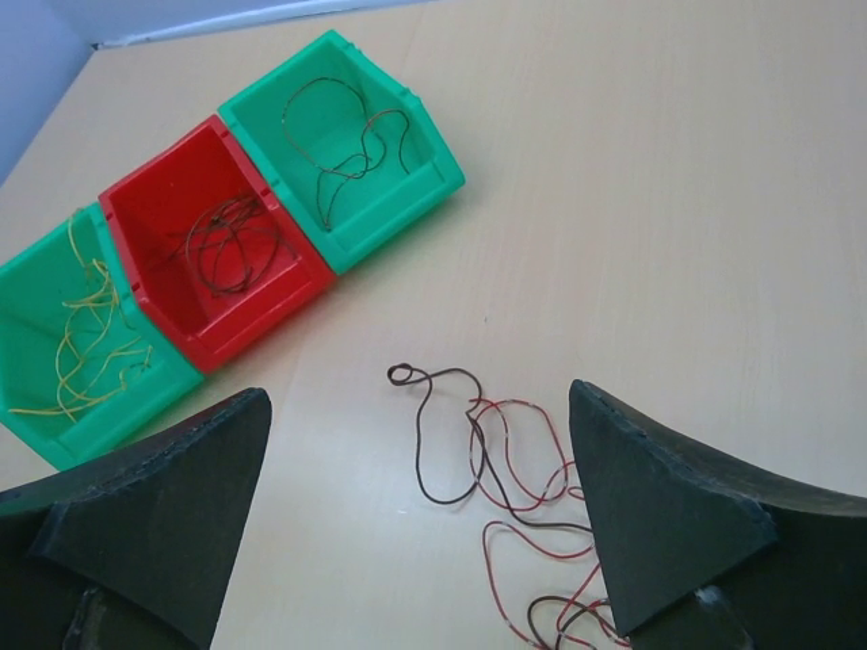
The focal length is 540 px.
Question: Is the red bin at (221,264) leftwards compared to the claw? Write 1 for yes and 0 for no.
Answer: 1

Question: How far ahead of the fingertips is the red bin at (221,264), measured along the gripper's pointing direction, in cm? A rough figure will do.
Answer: I'd say 26 cm.

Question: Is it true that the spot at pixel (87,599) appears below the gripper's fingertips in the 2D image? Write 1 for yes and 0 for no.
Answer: 1.

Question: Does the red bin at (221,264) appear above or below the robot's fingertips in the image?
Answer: The red bin at (221,264) appears above the robot's fingertips in the image.

